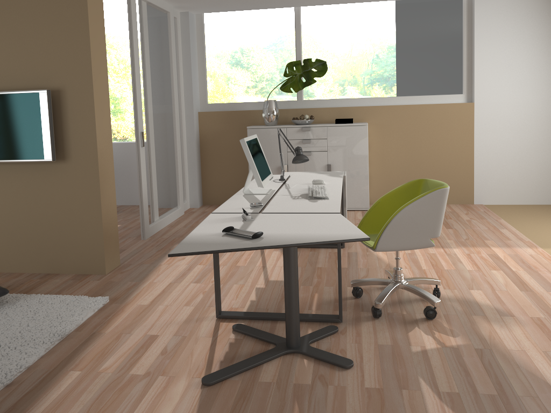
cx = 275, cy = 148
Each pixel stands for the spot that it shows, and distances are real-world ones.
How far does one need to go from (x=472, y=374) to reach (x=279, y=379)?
95cm

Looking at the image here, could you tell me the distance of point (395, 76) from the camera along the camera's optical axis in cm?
619

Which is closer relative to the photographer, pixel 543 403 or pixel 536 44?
pixel 543 403

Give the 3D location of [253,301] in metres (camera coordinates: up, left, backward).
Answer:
(-1.07, 0.15, -3.28)

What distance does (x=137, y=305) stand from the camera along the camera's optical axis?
328cm

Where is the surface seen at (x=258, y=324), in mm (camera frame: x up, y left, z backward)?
(-1096, 105, -2937)

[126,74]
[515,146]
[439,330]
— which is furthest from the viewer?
[126,74]

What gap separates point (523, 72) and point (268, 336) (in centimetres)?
483

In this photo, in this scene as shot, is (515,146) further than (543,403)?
Yes

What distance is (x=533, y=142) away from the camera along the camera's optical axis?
591 centimetres

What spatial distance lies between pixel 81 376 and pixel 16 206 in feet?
6.86

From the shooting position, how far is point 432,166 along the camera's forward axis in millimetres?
6118

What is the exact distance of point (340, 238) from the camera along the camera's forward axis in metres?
2.30

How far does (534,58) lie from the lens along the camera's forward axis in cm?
581

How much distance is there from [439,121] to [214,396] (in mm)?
4758

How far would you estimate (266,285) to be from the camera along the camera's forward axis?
357 centimetres

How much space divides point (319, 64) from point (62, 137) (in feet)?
10.7

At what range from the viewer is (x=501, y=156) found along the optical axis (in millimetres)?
5977

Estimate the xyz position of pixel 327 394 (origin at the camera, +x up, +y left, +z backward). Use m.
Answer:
(-1.15, -0.24, -2.20)

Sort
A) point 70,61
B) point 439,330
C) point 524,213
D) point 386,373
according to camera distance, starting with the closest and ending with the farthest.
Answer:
point 386,373, point 439,330, point 70,61, point 524,213

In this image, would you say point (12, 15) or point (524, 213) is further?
point (524, 213)

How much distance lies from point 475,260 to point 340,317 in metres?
1.66

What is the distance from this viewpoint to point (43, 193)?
3950mm
